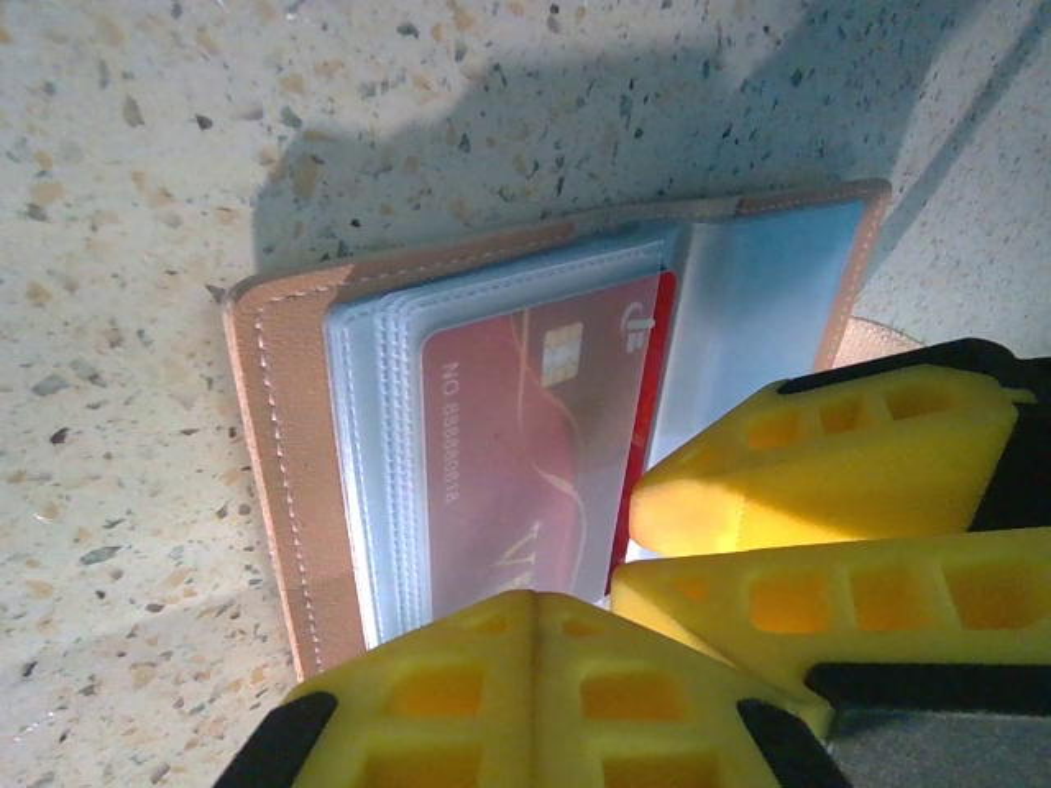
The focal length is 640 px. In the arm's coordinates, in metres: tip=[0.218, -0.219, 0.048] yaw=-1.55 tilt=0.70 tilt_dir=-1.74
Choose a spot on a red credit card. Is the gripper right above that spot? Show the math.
Red credit card: at (534, 422)
Spot straight below the gripper: (443, 532)
Gap right in the picture ≈ 0.020 m
Gap up in the picture ≈ 0.014 m
Picture right, in the arm's axes = (cos(yaw), sin(yaw)) = (cos(-1.55), sin(-1.55)) = (0.021, -1.000)
Picture up, in the arm's axes = (-sin(yaw), cos(yaw)) = (1.000, 0.021)
Move = gap right · picture right + gap up · picture up = 0.020 · (0.021, -1.000) + 0.014 · (1.000, 0.021) = (0.014, -0.020) m
Target = tip + move = (0.218, -0.219) + (0.014, -0.020) = (0.232, -0.239) m
Distance to move = √(0.014² + (-0.020)²) = 0.024 m
Lined up (within 0.02 m)? 0.024 ≥ 0.02, so no
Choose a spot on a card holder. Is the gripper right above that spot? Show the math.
Card holder: at (767, 294)
Spot straight below the gripper: (443, 532)
Gap right in the picture ≈ 0.086 m
Gap up in the picture ≈ 0.019 m
Picture right, in the arm's axes = (cos(yaw), sin(yaw)) = (cos(-1.55), sin(-1.55)) = (0.021, -1.000)
Picture up, in the arm's axes = (-sin(yaw), cos(yaw)) = (1.000, 0.021)
Move = gap right · picture right + gap up · picture up = 0.086 · (0.021, -1.000) + 0.019 · (1.000, 0.021) = (0.021, -0.086) m
Target = tip + move = (0.218, -0.219) + (0.021, -0.086) = (0.239, -0.305) m
Distance to move = √(0.021² + (-0.086)²) = 0.089 m
Lined up (within 0.02 m)? 0.089 ≥ 0.02, so no
